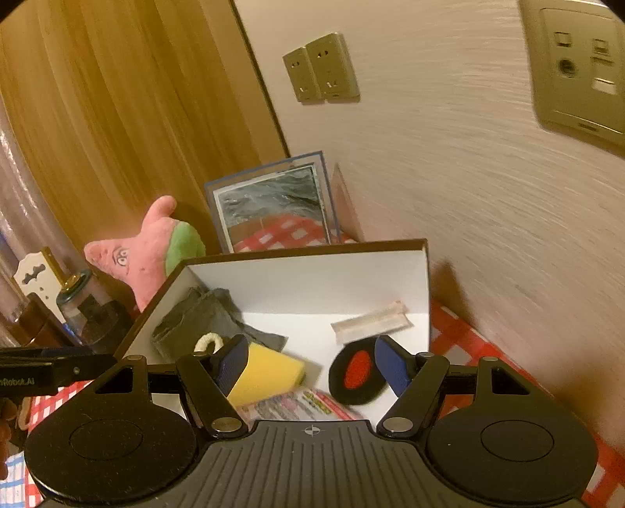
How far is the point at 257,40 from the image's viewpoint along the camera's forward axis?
1.340 ft

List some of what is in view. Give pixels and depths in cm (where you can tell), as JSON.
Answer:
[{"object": "printed packet", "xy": [292, 404], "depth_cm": 26.9}, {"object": "small pale wrapper", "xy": [371, 322], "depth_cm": 33.5}, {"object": "box", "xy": [312, 246]}]

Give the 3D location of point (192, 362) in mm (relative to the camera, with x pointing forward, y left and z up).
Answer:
(86, 39, -30)

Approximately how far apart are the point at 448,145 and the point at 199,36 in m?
0.499

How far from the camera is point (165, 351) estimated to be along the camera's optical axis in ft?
1.101

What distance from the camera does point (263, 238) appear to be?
20.23 inches

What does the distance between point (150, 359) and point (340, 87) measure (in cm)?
42.1

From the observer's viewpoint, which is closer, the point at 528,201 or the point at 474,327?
the point at 528,201

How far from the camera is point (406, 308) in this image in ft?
1.126

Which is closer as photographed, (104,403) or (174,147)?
(104,403)

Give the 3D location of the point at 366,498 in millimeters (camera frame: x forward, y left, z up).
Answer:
(37, -9, -38)

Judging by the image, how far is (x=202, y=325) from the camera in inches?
15.33

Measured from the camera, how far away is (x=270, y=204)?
0.459 meters

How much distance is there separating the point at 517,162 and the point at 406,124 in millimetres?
127

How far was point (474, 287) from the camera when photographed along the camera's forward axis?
0.937ft

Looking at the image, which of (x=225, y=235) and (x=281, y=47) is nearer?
(x=281, y=47)

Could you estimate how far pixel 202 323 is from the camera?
1.278 feet

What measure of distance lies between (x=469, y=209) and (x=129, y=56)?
0.596 m
